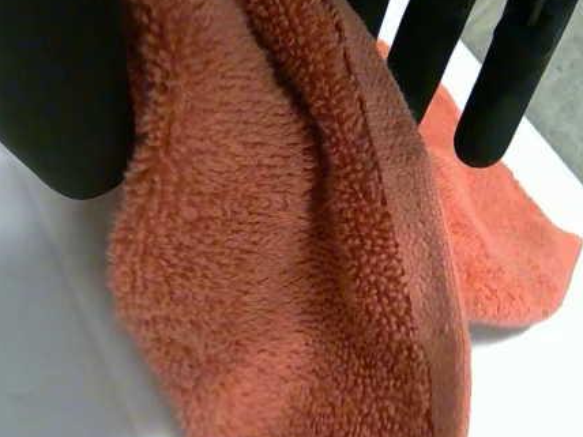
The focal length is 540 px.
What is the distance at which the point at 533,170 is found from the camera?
452 mm

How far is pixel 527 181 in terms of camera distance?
42.1 cm

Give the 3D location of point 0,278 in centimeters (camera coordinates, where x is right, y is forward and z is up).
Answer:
(-6.2, 11.5, -1.3)

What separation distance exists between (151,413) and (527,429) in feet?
0.50

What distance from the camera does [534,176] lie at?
446 mm

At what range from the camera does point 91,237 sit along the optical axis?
0.436 ft

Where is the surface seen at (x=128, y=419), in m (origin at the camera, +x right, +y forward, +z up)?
(-0.034, 0.114, -0.042)

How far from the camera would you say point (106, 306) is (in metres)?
0.12

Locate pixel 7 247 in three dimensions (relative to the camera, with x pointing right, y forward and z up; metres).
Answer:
(-0.063, 0.120, -0.006)

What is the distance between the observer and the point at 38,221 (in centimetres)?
12.7

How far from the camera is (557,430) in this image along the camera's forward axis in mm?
218

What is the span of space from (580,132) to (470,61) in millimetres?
134

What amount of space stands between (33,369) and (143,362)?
23mm

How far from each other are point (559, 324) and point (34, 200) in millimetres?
261

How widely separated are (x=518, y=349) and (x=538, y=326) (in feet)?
0.12

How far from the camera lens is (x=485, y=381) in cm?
20.9

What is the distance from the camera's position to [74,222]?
13.2 centimetres
